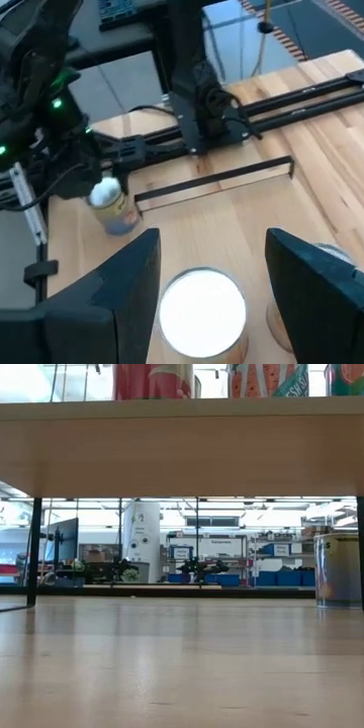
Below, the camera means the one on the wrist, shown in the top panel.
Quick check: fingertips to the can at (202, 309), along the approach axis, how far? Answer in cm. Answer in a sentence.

The fingertips would draw level with the can at (202, 309) after a forward move of 10.6 cm.

